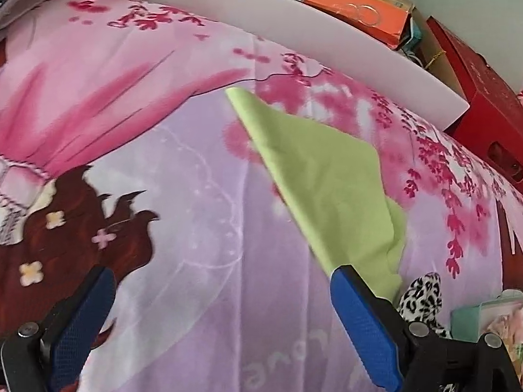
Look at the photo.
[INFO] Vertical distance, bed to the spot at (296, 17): 2 cm
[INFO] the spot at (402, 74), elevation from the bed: 2 cm
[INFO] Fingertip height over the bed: 2 cm
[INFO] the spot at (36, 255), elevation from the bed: 0 cm
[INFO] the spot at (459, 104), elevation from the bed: 3 cm
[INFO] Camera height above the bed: 15 cm
